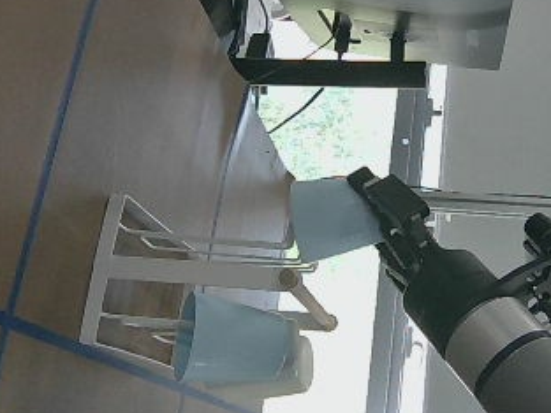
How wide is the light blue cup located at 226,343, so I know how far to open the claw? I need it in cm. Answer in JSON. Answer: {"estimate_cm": 6.6}
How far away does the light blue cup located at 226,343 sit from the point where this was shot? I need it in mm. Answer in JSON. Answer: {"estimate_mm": 665}
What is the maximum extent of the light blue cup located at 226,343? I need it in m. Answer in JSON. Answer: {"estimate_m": 0.093}
